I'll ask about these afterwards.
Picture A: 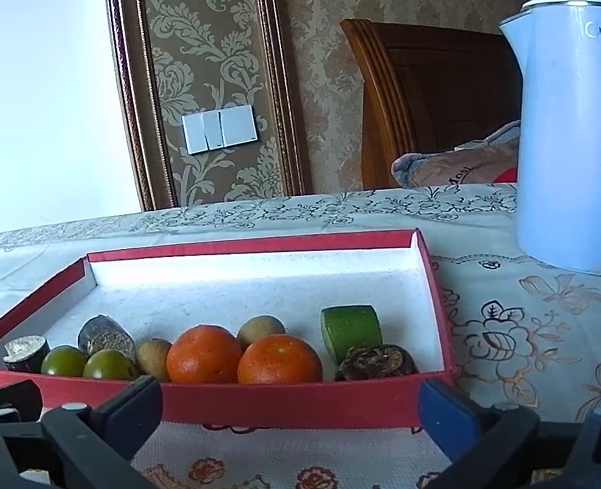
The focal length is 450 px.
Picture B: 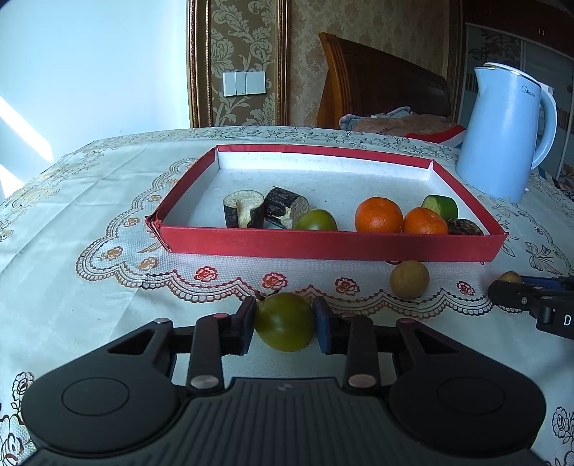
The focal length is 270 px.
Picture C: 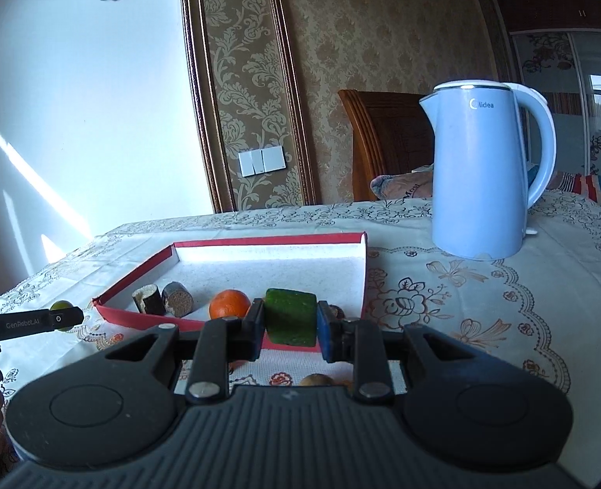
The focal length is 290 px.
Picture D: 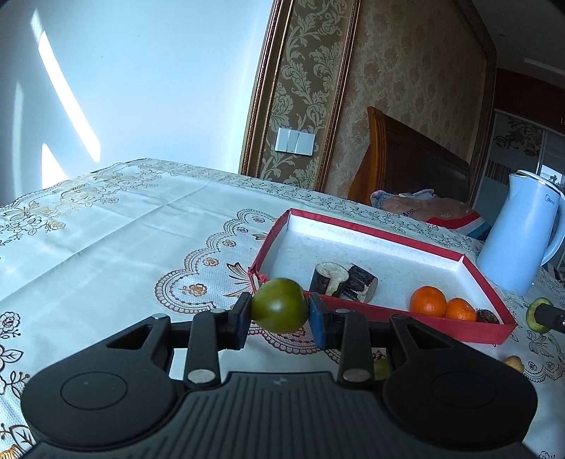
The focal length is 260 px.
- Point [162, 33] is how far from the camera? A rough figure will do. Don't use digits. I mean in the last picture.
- Sixty-one centimetres.
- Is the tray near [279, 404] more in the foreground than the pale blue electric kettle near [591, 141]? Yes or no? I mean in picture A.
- Yes.
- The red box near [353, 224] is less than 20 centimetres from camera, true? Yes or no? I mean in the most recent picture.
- No.
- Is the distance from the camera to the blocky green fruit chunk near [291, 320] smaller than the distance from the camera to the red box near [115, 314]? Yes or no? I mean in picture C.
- Yes.
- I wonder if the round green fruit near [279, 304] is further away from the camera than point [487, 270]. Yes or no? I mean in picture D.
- No.
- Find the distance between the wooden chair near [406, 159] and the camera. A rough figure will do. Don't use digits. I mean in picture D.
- One hundred thirty-five centimetres.
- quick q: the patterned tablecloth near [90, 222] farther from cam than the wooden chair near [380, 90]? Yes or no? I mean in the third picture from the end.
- No.
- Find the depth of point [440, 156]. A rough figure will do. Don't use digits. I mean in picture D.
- One hundred sixty-six centimetres.
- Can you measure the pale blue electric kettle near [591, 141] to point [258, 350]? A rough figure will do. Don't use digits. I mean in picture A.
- Thirty centimetres.
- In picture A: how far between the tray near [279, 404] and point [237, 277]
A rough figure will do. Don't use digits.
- Twenty centimetres.
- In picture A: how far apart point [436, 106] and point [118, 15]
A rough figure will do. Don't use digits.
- Ninety-three centimetres.
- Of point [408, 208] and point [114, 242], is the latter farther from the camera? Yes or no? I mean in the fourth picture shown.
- No.
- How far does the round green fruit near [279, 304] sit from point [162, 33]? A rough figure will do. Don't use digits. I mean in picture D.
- Ninety-two centimetres.
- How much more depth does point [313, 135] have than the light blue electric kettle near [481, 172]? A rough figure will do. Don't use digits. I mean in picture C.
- Eighty-seven centimetres.
